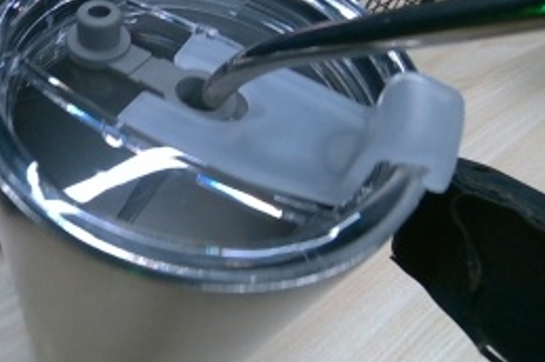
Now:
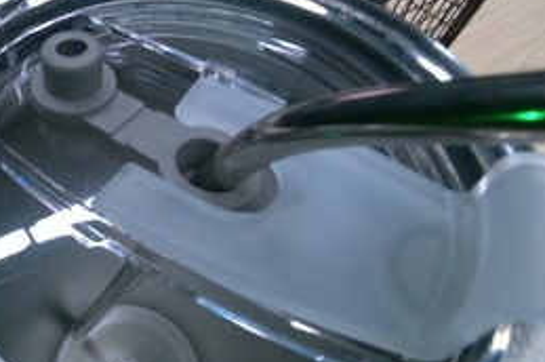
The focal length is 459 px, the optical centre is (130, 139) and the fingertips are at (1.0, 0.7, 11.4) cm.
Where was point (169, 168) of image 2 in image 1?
[171, 96]
